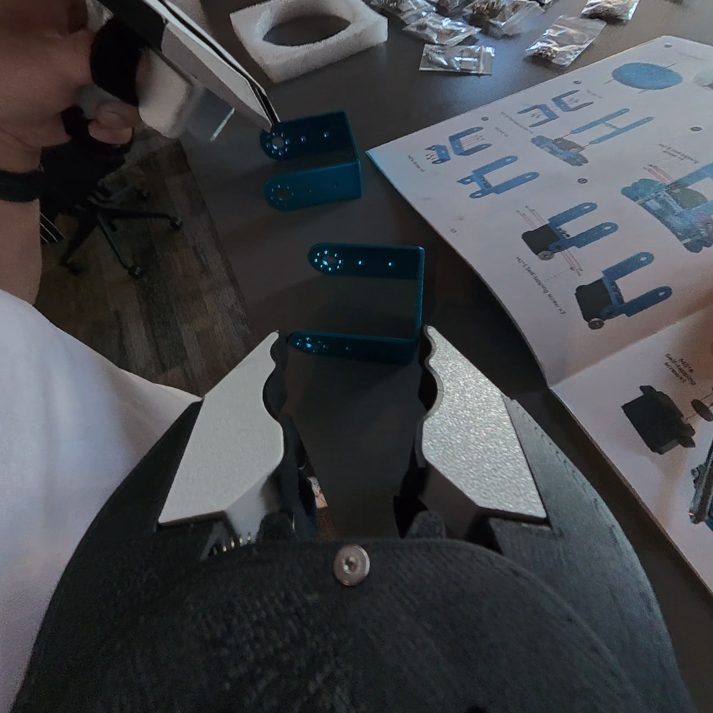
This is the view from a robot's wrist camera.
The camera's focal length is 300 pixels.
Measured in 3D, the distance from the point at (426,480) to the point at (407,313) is eleven centimetres.
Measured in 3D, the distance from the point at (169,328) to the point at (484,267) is one hundred seventy-three centimetres.
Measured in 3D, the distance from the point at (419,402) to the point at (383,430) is two centimetres.
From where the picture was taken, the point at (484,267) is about sixteen centimetres away.
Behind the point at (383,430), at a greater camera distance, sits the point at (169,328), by one hundred forty centimetres.
